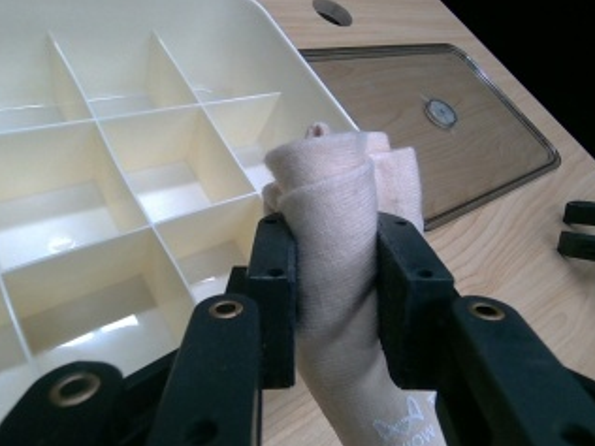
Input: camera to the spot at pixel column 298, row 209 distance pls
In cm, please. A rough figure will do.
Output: 9 cm
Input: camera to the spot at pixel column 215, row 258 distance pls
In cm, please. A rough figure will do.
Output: 23 cm
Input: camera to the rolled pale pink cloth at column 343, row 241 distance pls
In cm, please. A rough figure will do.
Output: 9 cm
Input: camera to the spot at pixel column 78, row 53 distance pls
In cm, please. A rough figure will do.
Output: 23 cm
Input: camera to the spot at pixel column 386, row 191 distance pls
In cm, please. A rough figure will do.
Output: 11 cm
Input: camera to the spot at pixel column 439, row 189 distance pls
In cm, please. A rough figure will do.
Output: 36 cm
